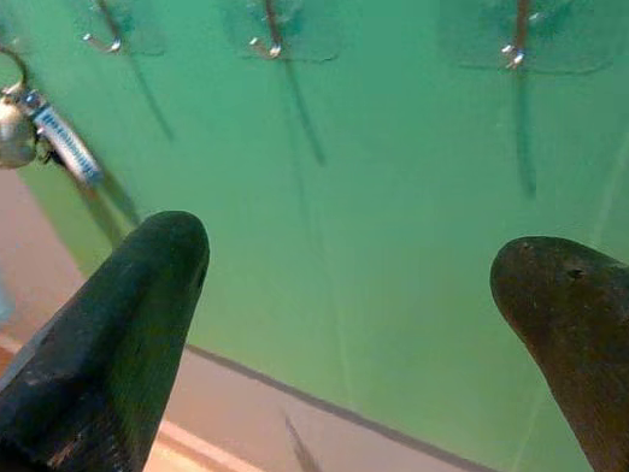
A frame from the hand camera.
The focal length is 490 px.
In this image, the depth of the spot at pixel (550, 112) is roughly 15.4 cm.
Taking depth into account, the spot at pixel (92, 36) and the spot at pixel (571, 285) are 23.6 cm apart.
Given the spot at pixel (92, 36) and the spot at pixel (51, 222), the farther one from the lens is the spot at pixel (51, 222).
By my estimate, the spot at pixel (571, 285) is 7.9 cm from the camera.
From the viewpoint of this photo, the spot at pixel (68, 104) is 27.7 cm away.
